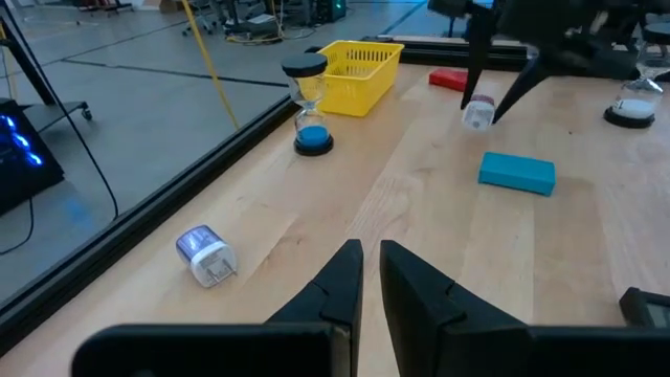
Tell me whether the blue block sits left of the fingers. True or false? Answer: False
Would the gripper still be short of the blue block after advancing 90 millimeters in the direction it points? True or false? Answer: True
